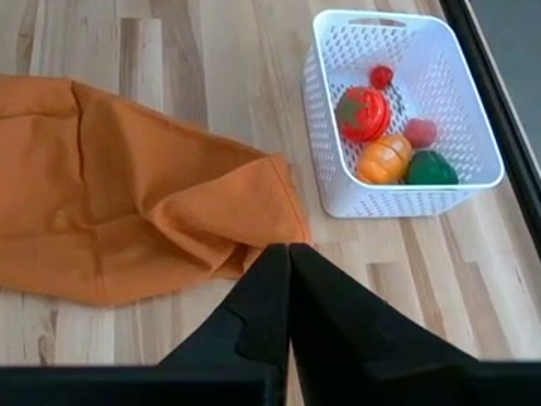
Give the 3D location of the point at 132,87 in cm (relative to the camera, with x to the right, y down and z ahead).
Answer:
(-13.9, -11.6, 48.2)

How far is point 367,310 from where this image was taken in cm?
7.4

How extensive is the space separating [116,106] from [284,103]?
6.91 inches

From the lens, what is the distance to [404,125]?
52.0 centimetres

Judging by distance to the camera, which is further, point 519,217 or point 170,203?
point 519,217

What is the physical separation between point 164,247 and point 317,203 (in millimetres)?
153

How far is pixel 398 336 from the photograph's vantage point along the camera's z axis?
0.220 ft

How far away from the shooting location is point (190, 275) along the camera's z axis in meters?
0.40

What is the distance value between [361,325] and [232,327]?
0.02 meters

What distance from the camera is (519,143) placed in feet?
1.75

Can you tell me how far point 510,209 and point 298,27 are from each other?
0.998ft

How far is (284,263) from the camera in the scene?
3.70 inches

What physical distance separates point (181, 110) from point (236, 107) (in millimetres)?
57

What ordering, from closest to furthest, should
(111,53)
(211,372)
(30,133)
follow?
(211,372), (30,133), (111,53)

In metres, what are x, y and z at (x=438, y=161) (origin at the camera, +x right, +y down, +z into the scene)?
(0.159, -0.040, 0.472)

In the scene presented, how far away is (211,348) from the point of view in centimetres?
6.3

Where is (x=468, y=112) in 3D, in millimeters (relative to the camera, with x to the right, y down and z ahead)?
(183, -85, 461)

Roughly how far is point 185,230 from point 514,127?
38.4 cm

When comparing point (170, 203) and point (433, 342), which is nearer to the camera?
point (433, 342)

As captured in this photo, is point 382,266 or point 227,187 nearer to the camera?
point 227,187

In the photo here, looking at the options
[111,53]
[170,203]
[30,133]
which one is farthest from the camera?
[111,53]

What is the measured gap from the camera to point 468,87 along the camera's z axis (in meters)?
0.46

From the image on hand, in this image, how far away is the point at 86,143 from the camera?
42.5cm
